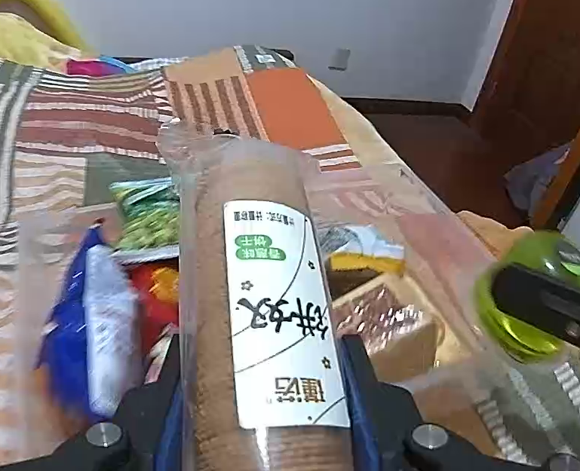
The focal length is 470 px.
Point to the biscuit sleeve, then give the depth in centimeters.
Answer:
(261, 339), 10.0 centimeters

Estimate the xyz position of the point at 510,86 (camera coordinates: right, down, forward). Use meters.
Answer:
(1.080, -0.719, 1.992)

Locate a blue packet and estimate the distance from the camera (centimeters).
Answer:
(95, 324), 17.2 centimeters

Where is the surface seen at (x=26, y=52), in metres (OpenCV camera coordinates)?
(-0.430, -0.301, 0.629)

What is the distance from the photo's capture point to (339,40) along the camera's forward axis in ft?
5.816

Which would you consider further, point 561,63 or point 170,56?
point 561,63

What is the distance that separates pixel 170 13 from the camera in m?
1.408

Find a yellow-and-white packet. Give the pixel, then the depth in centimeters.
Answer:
[364,252], 27.6 centimeters

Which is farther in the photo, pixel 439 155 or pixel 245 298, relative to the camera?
pixel 439 155

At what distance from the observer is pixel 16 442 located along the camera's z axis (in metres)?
0.196

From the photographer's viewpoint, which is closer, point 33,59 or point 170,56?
point 33,59

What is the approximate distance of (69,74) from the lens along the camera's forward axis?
0.656m

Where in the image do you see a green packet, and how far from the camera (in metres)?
(144,215), 0.224 metres

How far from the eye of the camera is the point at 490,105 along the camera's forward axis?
2.139m

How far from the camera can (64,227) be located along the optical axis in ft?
0.766

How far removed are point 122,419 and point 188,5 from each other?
159.6cm

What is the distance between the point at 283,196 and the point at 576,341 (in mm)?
101

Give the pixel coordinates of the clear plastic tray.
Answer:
[428,211]

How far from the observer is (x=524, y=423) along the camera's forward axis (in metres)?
0.244

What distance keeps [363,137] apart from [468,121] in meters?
1.939

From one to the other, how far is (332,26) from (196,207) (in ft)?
5.888

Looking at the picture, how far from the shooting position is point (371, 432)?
0.084m
